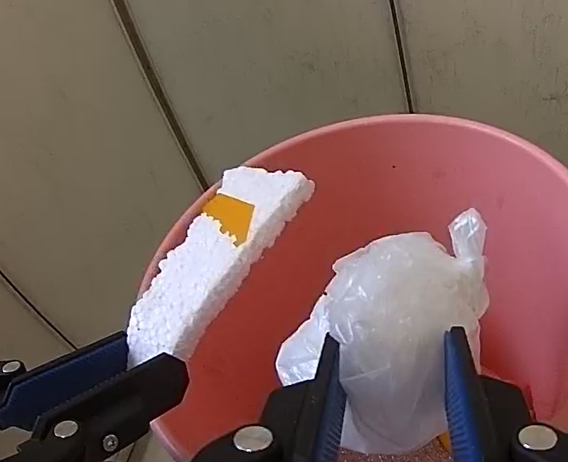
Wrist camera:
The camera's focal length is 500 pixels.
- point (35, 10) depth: 0.50 m
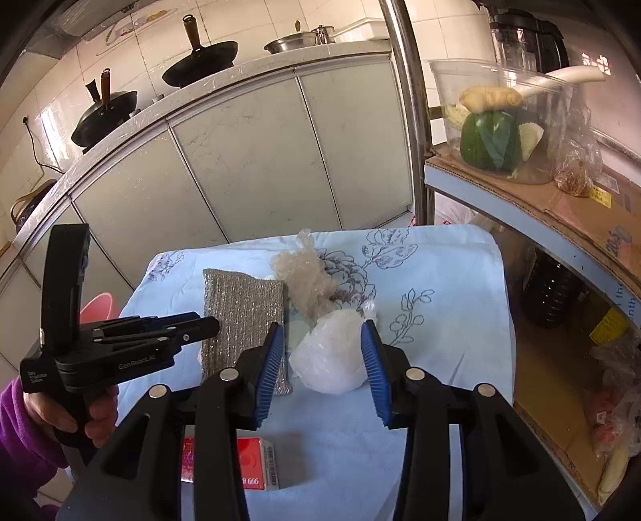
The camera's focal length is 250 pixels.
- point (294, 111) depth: 0.63 m
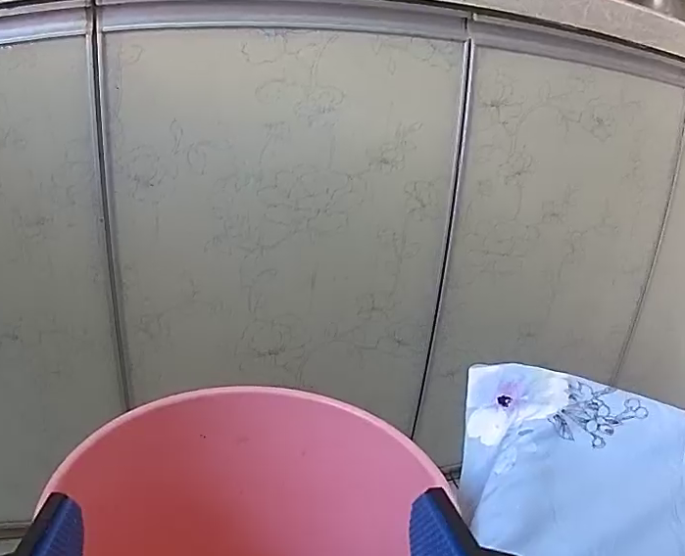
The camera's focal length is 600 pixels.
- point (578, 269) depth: 0.83 m
